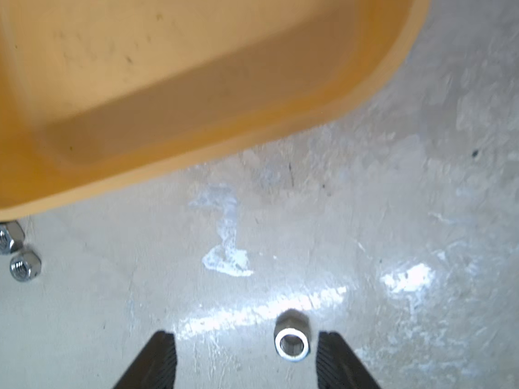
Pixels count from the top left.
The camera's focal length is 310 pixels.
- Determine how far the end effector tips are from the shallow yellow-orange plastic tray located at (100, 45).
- The shallow yellow-orange plastic tray located at (100, 45) is 18.8 cm away.
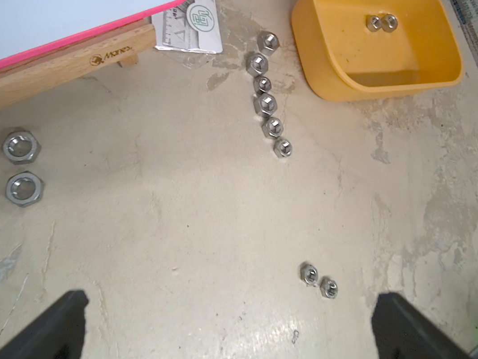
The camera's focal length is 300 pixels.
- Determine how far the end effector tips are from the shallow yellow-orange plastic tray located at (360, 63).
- The shallow yellow-orange plastic tray located at (360, 63) is 40.3 cm away.
